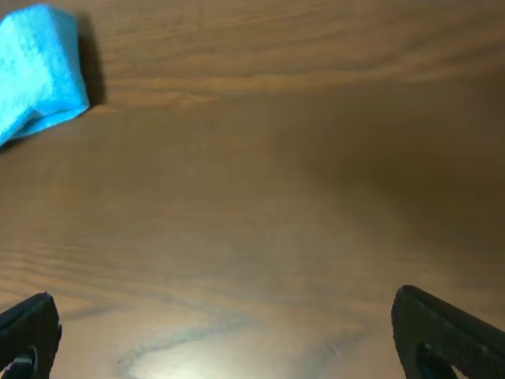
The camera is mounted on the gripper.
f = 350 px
I need to move sideways to line up with the blue cloth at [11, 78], and the move is 20 centimeters to the left.
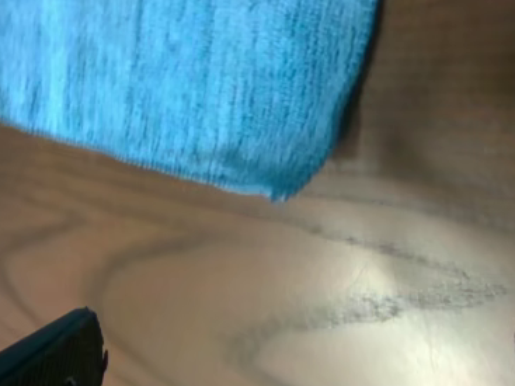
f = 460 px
I need to move sideways to line up with the blue cloth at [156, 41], and the move is 6 centimeters to the left.
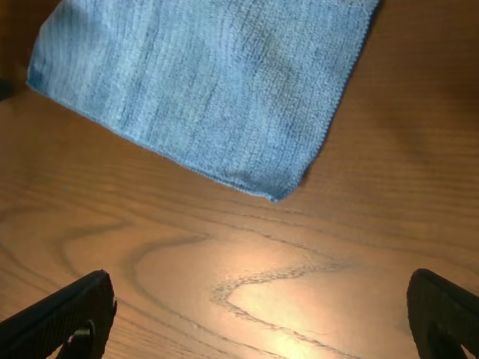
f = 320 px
I need to move sideways to line up with the blue cloth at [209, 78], and the move is 4 centimeters to the left.
